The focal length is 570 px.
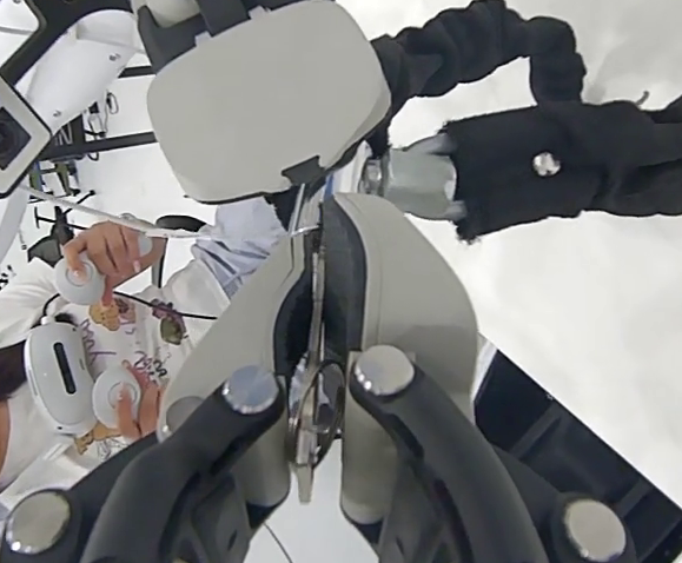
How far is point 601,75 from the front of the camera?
1.012 feet

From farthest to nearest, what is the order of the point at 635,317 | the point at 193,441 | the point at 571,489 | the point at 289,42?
1. the point at 571,489
2. the point at 635,317
3. the point at 289,42
4. the point at 193,441

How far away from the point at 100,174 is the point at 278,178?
4.302m

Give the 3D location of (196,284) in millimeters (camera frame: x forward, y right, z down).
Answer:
(917, -242, 5)

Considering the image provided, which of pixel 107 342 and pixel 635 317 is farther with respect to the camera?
pixel 107 342

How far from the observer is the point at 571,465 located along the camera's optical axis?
2.627 ft

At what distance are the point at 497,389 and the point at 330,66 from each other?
77.2 centimetres

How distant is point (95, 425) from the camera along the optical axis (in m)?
0.762

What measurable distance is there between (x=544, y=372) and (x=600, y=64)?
21.6 centimetres

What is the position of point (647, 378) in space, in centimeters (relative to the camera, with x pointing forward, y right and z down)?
(34.6, 18.5, 6.0)

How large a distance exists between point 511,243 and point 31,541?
37.6 centimetres

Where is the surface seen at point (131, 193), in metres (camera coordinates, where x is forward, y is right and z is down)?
(3.582, -1.380, -0.562)

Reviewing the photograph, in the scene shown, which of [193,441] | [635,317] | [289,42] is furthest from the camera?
[635,317]

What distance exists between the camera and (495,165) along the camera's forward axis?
14.6cm

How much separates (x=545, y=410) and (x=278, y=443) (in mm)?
837

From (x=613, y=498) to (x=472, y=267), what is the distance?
50.3 centimetres

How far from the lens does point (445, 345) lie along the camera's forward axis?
96mm

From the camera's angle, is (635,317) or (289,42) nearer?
(289,42)

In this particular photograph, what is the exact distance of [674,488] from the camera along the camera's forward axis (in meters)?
0.351

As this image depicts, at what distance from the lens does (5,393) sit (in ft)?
2.455

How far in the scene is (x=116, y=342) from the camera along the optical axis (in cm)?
82.8

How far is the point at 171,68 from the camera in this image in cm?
14.0

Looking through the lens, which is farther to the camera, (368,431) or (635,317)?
(635,317)
